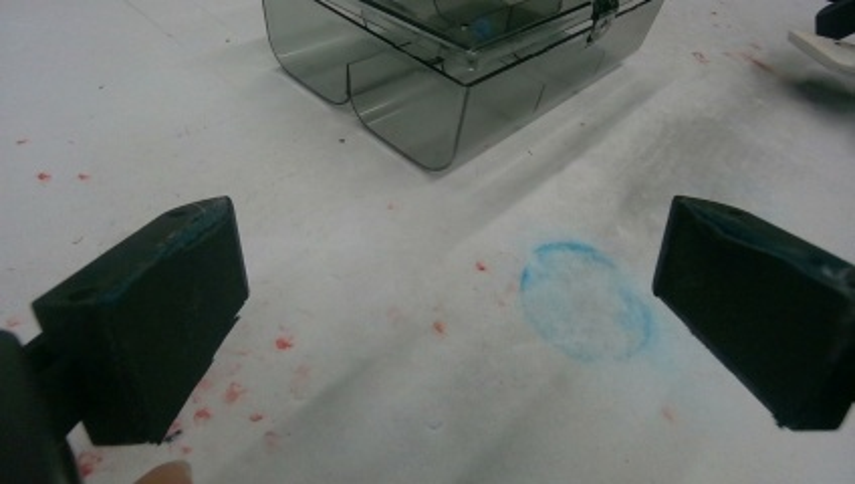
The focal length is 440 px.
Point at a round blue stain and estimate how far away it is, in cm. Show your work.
Location: (585, 311)
Edge pixels: (535, 256), (632, 353)
Size in pixels = √((632 - 535)² + (353 - 256)²) = 137 px
Physical size ≈ 4.5 cm
Distance from the camera = focal length × physical size / size in pixels = 440 × 4.5 / 137 = 14.5 cm
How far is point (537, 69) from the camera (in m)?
0.184
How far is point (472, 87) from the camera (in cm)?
15.2
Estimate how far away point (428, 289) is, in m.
0.145
